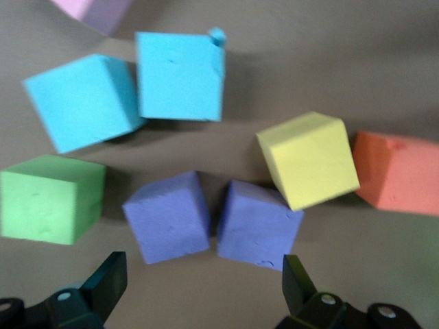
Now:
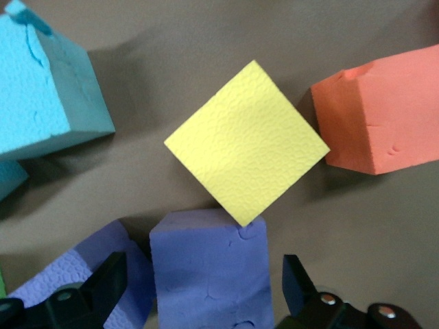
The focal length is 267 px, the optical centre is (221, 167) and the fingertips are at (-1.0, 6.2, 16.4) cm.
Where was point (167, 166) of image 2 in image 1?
[243, 149]
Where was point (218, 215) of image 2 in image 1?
[270, 194]
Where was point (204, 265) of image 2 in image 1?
[260, 224]
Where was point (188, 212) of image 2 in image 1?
[247, 184]
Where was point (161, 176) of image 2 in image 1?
[236, 154]
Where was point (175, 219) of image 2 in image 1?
[243, 188]
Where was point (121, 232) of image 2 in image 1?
[196, 180]
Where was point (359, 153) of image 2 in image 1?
[372, 192]
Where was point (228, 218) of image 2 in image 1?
[279, 199]
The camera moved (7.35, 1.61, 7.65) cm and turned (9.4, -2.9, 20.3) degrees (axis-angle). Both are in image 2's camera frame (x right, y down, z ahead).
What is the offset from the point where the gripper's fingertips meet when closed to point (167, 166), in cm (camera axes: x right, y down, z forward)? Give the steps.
Match in image 1: (243, 149)
Lens distortion: small
With the camera's turn undone = (243, 149) rotated by (-9.4, 2.9, -20.3) degrees = (256, 183)
Parallax in x = 256 - 167 = 89 px
Pixels from centre = 256 - 221 = 35 px
Depth = (focal length · move right - pixels from centre · move ahead) / parallax = (267 · 7.35 - 35 · 7.65) / 89 = (1962.45 - 267.75) / 89 = 1694.7 / 89 = 19.0 cm
Right of the camera = (x - centre x) · depth / focal length = (167 - 221) · 19.0 / 267 = -3.8 cm
Down from the camera = (y - centre y) · depth / focal length = (166 - 167) · 19.0 / 267 = -0.1 cm
Offset = (right, down, depth) - fingertips = (-3.8, -0.1, 19.0) - (-1.0, 6.2, 16.4) = (-2.8, -6.3, 2.6) cm
If I closed now, would that point be between the fingertips? no
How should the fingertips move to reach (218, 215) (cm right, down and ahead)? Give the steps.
Match in image 1: (270, 194)
Lens distortion: small
With the camera's turn undone = (270, 194) rotated by (-9.4, 2.9, -20.3) degrees = (300, 217)
Parallax in x = 300 - 218 = 82 px
Pixels from centre = 300 - 221 = 79 px
Depth = (focal length · move right - pixels from centre · move ahead) / parallax = (267 · 7.35 - 79 · 7.65) / 82 = (1962.45 - 604.35) / 82 = 1358.1 / 82 = 16.6 cm
Right of the camera = (x - centre x) · depth / focal length = (218 - 221) · 16.6 / 267 = -0.2 cm
Down from the camera = (y - centre y) · depth / focal length = (215 - 167) · 16.6 / 267 = 3.0 cm
Offset = (right, down, depth) - fingertips = (-0.2, 3.0, 16.6) - (-1.0, 6.2, 16.4) = (0.8, -3.2, 0.2) cm
If I closed now, would that point be between the fingertips? no
